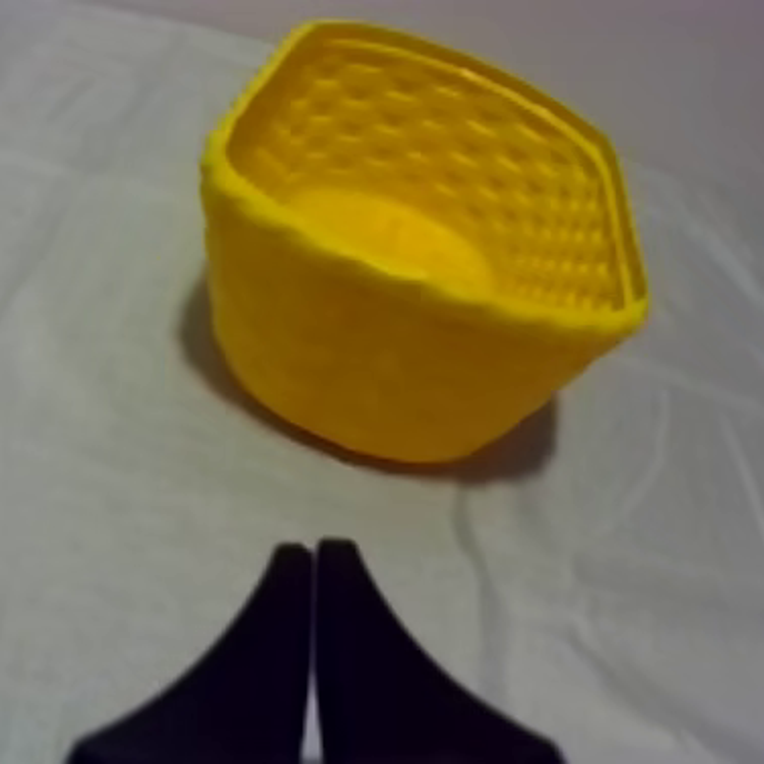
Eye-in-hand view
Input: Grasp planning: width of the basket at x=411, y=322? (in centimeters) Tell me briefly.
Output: Edge to edge, the basket at x=411, y=322 spans 16 cm.
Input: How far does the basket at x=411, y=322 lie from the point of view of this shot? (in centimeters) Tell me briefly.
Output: In this image, the depth of the basket at x=411, y=322 is roughly 26 cm.
